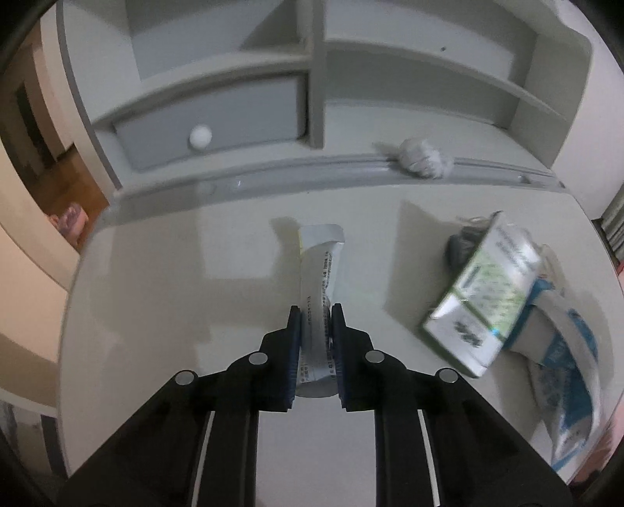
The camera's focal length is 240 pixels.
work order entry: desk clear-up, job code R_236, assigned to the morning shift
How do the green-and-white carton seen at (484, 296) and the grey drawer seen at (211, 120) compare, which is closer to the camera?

Looks like the green-and-white carton.

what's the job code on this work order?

the job code is R_236.

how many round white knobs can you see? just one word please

one

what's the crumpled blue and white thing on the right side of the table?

a crumpled plastic packet

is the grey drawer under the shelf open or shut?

the grey drawer looks shut.

